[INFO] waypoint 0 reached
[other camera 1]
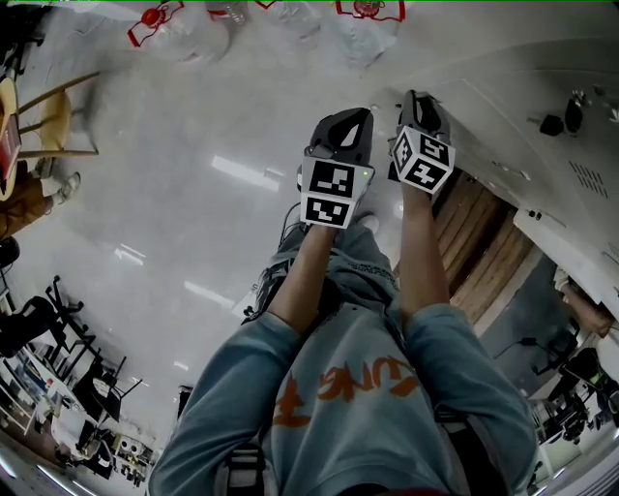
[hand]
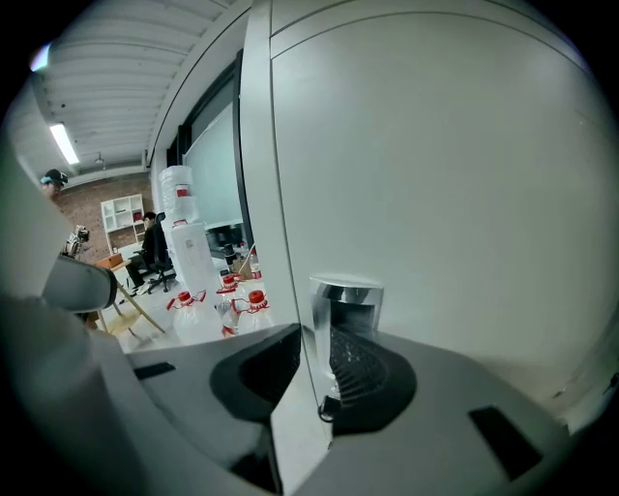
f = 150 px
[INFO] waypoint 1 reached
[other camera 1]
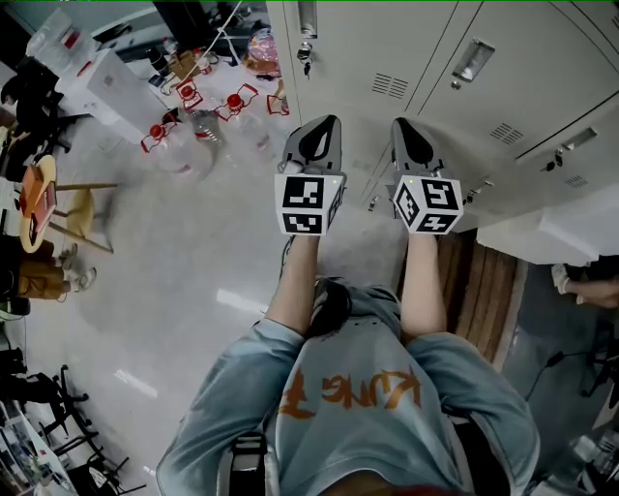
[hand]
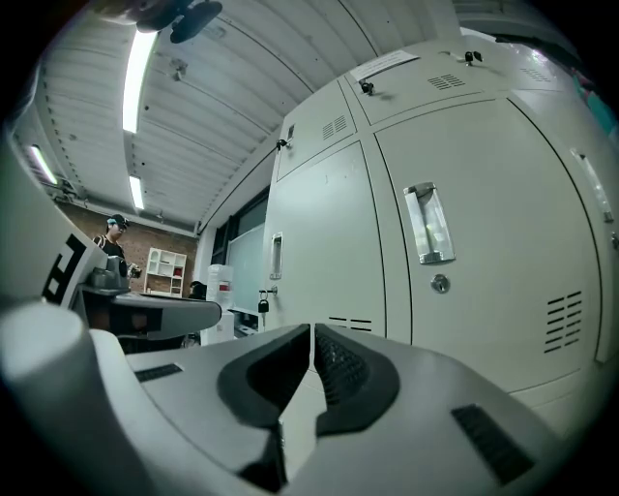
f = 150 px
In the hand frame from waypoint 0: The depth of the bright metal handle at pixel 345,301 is 3.3 inches.
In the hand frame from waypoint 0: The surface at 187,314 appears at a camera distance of 22.8 inches.
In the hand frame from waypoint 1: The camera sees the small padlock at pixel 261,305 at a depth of 10.9 inches.
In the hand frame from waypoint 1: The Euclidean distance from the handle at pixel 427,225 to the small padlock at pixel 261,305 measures 12.2 inches.
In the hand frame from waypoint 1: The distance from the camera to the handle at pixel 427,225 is 5.9 inches.
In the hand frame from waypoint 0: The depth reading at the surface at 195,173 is 59.3 inches.
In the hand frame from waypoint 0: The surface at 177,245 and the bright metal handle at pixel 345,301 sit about 48.6 inches from each other.
